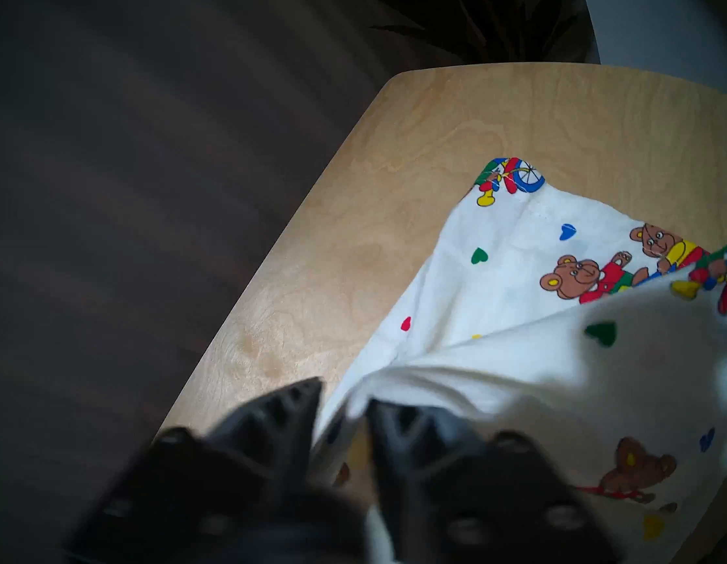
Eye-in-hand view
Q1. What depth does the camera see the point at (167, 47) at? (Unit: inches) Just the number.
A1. 21.5

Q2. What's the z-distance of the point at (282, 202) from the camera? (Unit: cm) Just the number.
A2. 84.9

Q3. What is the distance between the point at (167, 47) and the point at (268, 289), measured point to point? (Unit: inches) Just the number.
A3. 24.8

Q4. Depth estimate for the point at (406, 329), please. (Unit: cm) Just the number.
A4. 18.3

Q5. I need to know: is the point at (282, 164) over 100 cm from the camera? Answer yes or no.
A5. no

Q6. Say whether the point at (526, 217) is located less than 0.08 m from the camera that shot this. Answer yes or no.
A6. no

